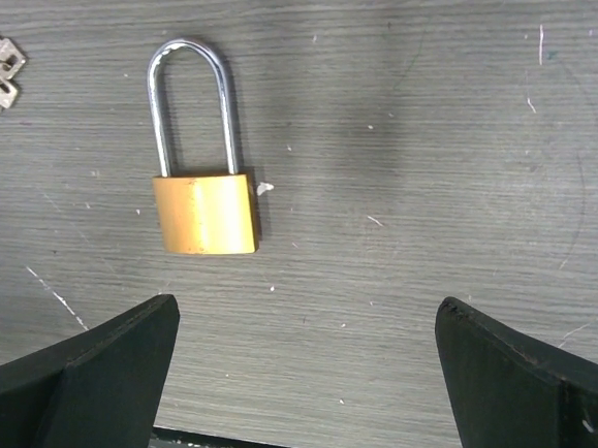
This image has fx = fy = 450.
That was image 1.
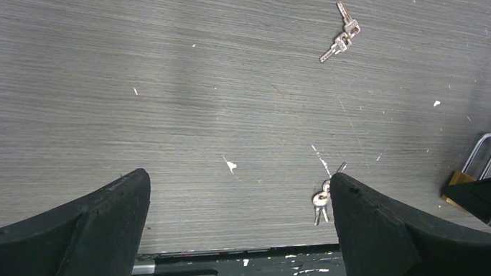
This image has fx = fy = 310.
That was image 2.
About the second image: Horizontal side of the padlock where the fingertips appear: left
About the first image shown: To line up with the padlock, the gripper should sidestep left.
